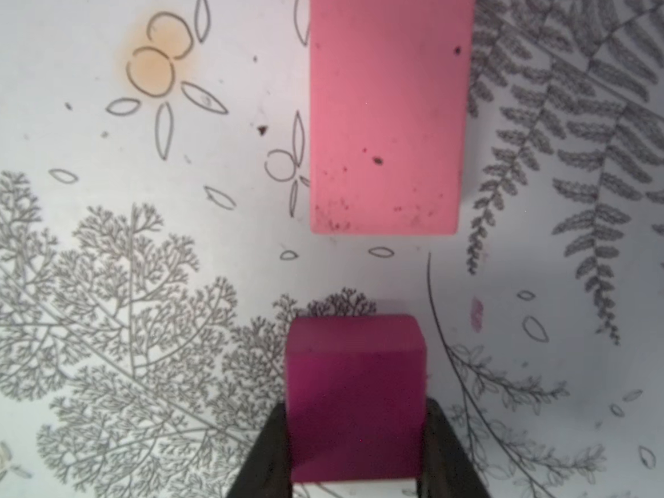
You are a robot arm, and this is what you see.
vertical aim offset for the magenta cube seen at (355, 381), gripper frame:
up by 2 centimetres
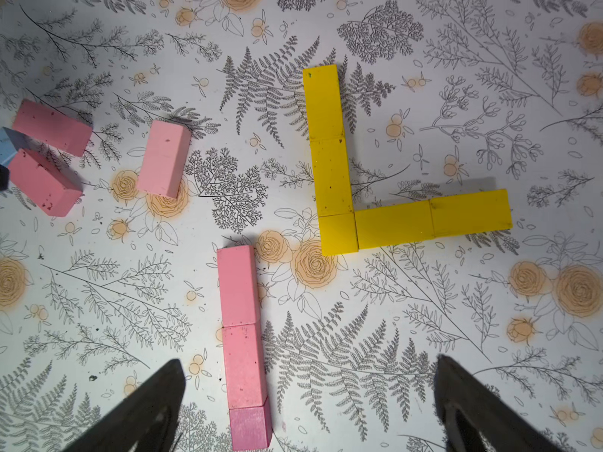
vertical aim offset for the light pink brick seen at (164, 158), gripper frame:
up by 4 centimetres
